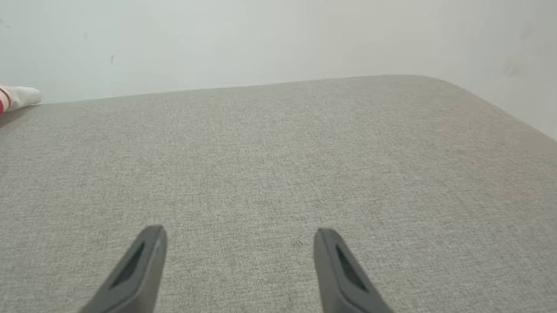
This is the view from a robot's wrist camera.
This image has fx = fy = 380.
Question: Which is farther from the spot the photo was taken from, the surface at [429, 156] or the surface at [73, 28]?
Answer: surface at [73, 28]

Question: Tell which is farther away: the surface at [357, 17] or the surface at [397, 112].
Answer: surface at [357, 17]

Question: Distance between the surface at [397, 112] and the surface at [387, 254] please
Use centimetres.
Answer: 19.7

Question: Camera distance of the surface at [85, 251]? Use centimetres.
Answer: 20.0

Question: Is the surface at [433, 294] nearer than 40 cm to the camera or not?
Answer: Yep

